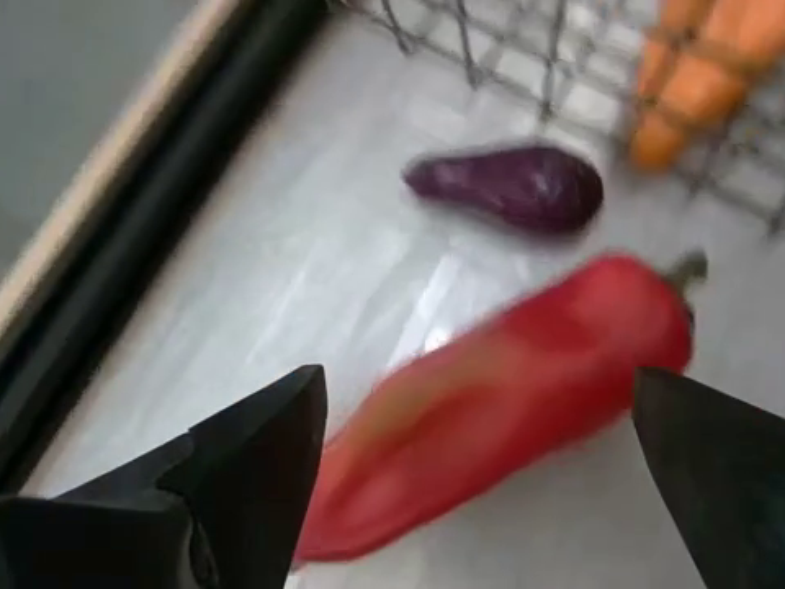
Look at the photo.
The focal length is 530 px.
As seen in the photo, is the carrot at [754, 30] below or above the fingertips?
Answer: above
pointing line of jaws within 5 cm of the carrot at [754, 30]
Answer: no
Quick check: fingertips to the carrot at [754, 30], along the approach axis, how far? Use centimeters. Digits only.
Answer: 5.5
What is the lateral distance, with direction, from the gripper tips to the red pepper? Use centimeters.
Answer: 1.0 to the right
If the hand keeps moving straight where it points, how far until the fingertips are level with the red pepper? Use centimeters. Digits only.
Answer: 0.8
